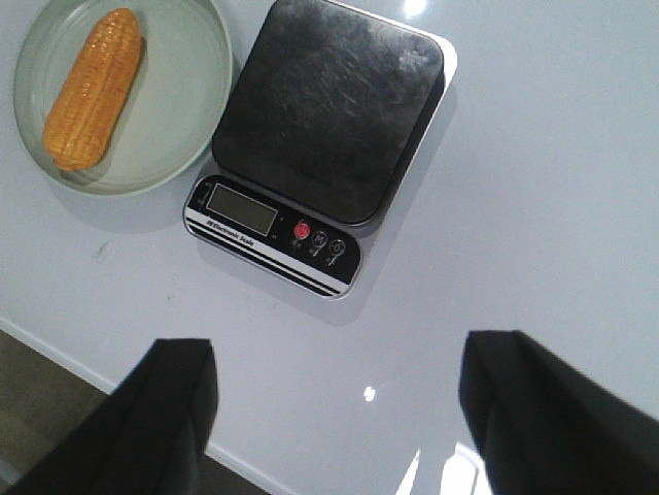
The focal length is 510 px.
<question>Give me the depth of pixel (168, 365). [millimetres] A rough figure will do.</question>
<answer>Estimated at 98 millimetres.</answer>
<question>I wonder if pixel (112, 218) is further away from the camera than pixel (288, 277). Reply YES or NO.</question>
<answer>YES</answer>
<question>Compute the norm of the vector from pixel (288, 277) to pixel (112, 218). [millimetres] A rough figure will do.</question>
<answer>170 millimetres or so.</answer>
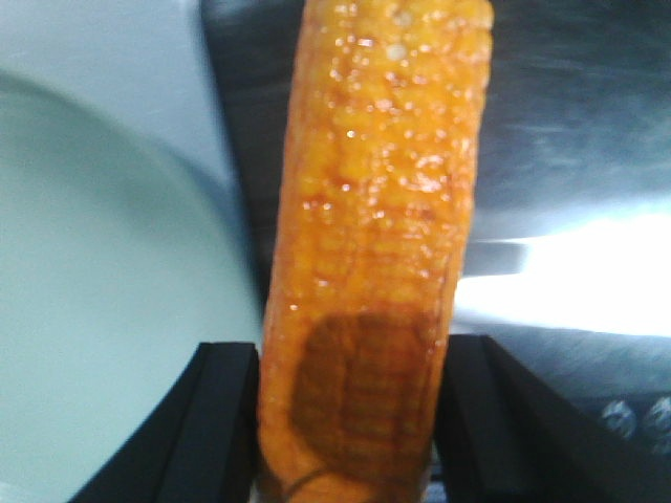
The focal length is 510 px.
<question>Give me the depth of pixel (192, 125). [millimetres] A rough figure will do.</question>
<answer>Estimated at 168 millimetres.</answer>
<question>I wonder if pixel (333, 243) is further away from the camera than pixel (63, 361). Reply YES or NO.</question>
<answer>NO</answer>
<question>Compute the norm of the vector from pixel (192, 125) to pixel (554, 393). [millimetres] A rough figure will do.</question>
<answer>132 millimetres or so.</answer>
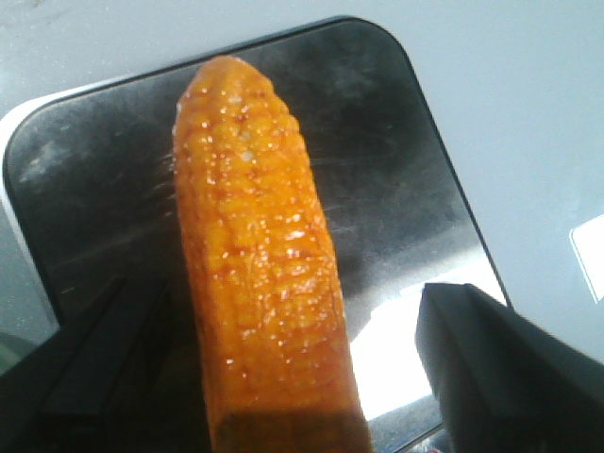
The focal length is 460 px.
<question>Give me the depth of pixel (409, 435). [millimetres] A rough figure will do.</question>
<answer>Estimated at 154 millimetres.</answer>
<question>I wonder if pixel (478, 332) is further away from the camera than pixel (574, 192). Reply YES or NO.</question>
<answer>NO</answer>
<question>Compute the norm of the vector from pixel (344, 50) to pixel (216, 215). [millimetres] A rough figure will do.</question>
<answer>86 millimetres or so.</answer>
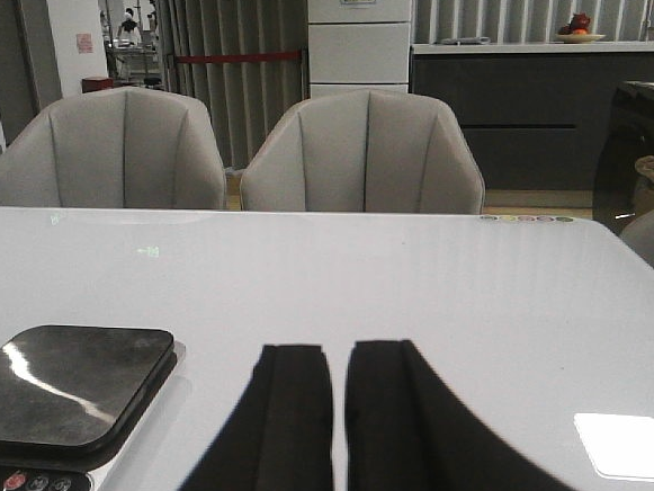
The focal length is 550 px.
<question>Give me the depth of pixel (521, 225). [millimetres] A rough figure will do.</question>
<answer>Estimated at 823 millimetres.</answer>
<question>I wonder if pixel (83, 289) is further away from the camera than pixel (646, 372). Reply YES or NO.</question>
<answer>YES</answer>
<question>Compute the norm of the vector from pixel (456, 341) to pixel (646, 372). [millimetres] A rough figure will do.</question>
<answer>157 millimetres or so.</answer>
